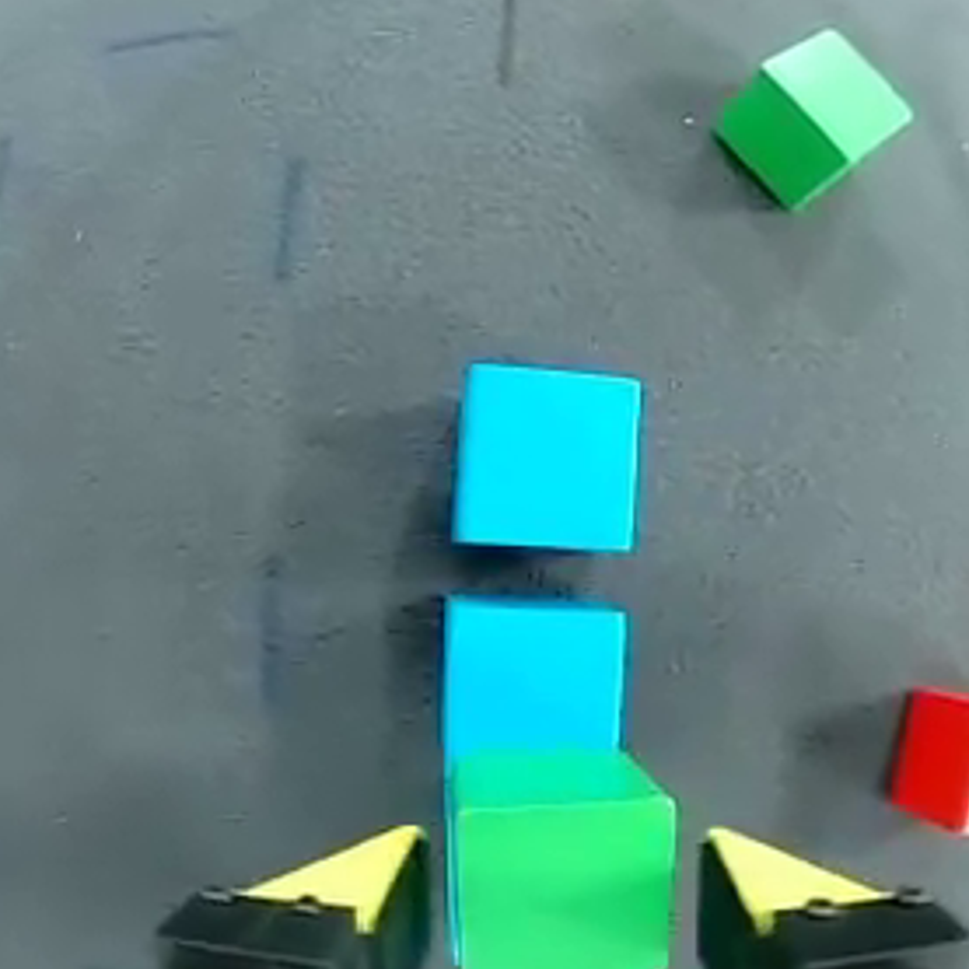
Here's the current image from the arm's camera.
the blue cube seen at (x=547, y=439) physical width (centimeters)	3.0
